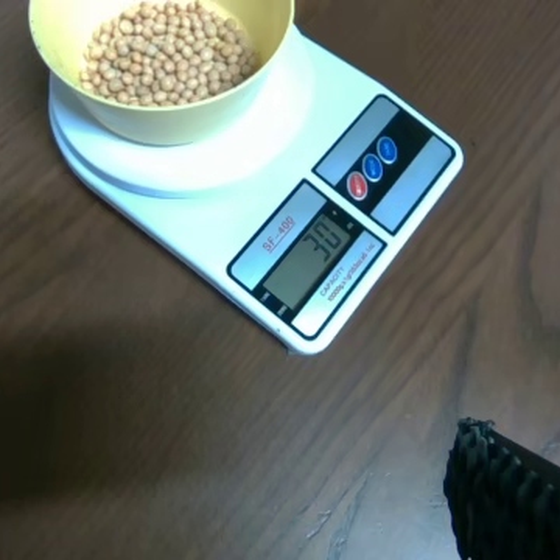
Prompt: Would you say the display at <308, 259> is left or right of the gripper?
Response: Right.

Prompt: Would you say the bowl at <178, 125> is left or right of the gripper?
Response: Left.

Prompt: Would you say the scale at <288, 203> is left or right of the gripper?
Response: Right.

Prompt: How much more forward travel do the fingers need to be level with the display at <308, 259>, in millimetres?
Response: 162 mm.

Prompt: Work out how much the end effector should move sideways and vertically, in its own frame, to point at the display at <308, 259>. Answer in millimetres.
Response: Right 44 mm, then down 29 mm.

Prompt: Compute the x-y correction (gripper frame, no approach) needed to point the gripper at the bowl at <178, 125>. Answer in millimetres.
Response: Left 18 mm, then up 36 mm.

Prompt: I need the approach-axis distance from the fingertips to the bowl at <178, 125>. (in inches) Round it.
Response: 6 in.

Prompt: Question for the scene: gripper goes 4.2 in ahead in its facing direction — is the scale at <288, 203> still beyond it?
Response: Yep.

